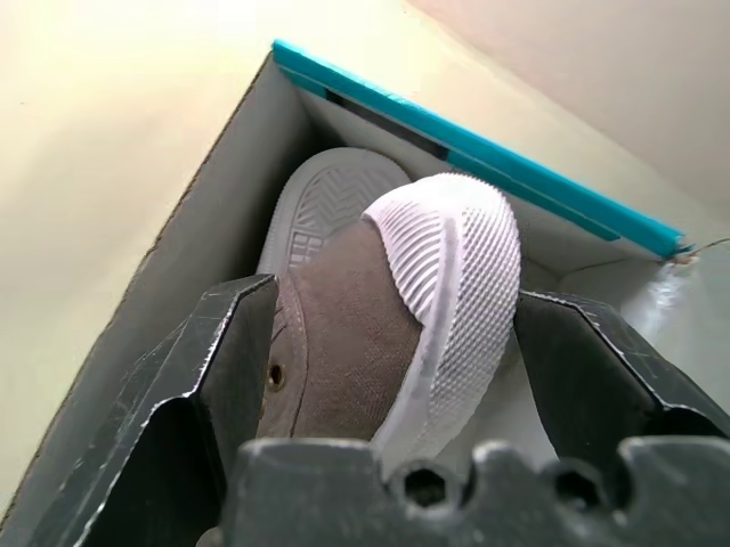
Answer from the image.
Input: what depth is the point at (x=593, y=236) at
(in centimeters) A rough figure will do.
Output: 13
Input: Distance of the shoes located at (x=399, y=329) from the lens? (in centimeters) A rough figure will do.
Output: 9
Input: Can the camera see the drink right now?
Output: no
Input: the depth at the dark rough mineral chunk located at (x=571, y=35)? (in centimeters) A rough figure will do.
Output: not in this picture
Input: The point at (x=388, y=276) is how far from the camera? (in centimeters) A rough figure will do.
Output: 10
